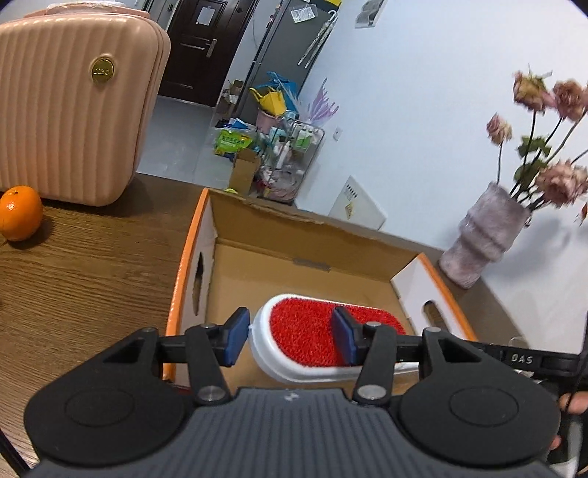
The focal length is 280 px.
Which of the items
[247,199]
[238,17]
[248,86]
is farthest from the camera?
[238,17]

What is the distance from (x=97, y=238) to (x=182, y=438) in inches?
11.44

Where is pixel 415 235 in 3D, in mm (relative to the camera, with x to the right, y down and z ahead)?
(470, -38, 986)

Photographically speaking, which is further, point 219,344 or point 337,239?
point 337,239

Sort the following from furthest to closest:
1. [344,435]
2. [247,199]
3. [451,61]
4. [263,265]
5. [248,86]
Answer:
[248,86]
[451,61]
[263,265]
[247,199]
[344,435]

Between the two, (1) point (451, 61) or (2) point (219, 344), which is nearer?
(2) point (219, 344)

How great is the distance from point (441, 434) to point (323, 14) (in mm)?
3025

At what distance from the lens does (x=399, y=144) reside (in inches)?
44.67

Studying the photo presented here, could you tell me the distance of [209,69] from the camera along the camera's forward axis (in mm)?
3456

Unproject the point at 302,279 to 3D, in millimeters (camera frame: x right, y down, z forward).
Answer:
(12, 43, 344)

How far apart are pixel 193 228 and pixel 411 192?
1011 mm

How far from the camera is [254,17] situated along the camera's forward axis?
3.021 meters

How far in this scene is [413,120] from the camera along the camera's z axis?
106.1 cm

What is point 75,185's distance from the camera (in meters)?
0.238

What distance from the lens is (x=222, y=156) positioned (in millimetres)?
2464

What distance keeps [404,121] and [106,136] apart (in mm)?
1237

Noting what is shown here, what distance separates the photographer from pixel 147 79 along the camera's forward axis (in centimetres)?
22.1

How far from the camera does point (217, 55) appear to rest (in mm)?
3334

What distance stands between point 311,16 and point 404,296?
2.796m

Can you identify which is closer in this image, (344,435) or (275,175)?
(344,435)

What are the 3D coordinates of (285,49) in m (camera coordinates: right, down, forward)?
(-0.076, -1.917, 2.178)

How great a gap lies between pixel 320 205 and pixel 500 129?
4.392 feet

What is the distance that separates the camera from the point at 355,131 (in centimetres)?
148.0
